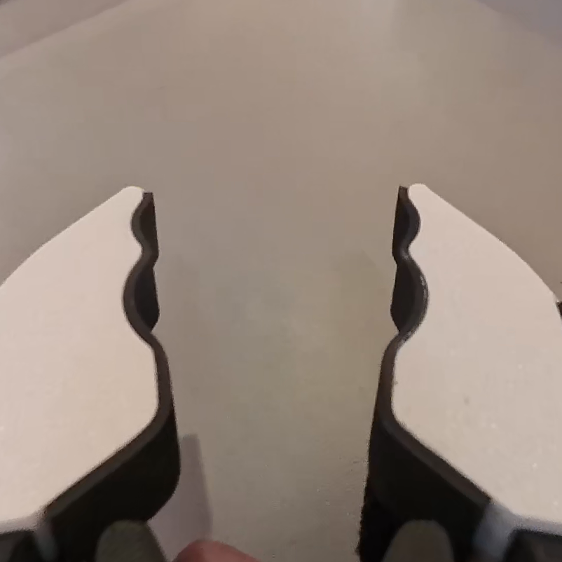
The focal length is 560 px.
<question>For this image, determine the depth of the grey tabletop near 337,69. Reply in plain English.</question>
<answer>That's 28.4 centimetres.</answer>
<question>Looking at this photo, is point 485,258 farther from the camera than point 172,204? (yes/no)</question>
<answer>no</answer>
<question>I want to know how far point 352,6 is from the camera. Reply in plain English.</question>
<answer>I'd estimate 31.4 centimetres.</answer>
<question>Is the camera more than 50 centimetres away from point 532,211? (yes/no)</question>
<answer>no</answer>
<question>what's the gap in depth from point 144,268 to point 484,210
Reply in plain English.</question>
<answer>Point 484,210 is farther by 12.9 centimetres.</answer>
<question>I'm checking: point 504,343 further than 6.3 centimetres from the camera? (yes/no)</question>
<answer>yes</answer>
